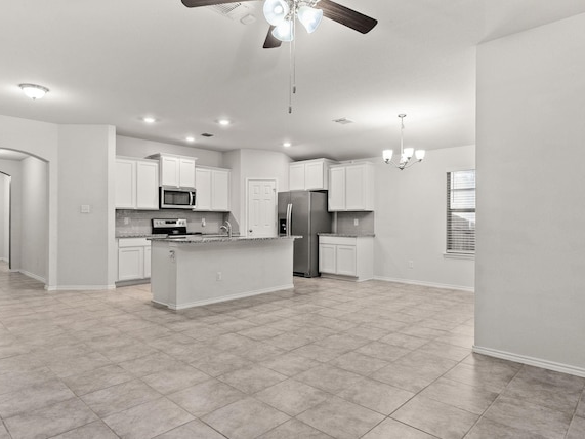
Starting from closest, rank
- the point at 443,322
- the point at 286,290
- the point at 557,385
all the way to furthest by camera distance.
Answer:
1. the point at 557,385
2. the point at 443,322
3. the point at 286,290

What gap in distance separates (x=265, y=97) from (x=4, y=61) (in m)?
2.66

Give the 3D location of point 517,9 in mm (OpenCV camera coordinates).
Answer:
(1629, -1515, 2752)

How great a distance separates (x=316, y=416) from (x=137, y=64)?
3474 mm

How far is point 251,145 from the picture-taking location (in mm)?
7537

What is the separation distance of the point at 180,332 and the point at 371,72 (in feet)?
10.7

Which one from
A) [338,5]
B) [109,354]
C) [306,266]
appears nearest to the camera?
[338,5]

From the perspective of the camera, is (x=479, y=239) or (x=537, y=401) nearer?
(x=537, y=401)

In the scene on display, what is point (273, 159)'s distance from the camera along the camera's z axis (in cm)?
821

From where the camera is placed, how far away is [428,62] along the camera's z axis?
3.58m

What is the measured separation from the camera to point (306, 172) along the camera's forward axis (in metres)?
8.24

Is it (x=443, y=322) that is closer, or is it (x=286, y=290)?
(x=443, y=322)

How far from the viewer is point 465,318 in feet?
15.0

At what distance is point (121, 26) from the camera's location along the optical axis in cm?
298

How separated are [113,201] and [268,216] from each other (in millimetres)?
3153

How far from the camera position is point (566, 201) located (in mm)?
2892

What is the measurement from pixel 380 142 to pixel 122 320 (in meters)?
5.00

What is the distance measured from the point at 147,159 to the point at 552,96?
6087 millimetres

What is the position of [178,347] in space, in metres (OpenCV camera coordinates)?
(-1.02, 1.15, 3.40)

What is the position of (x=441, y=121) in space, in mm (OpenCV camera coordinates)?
(2135, -1407, 5464)

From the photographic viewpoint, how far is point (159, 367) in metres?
2.93

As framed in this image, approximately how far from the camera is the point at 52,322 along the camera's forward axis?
4.18 meters
